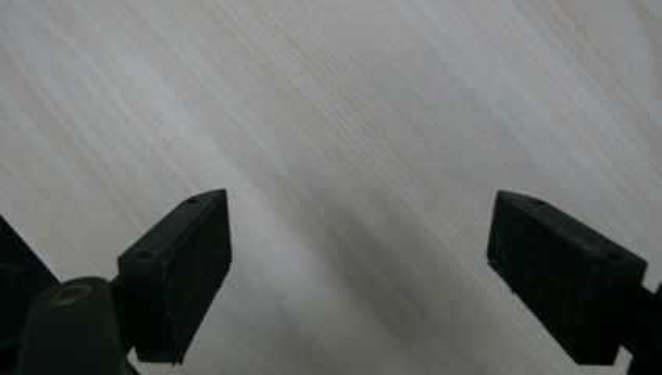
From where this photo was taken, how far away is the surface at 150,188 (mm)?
around 147 mm
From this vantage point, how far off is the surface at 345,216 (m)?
around 0.144 m
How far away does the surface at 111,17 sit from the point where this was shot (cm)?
around 14.7 cm
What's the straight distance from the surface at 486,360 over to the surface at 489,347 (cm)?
around 0.6 cm
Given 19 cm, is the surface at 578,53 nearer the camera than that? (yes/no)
yes
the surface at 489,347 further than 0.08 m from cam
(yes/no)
yes
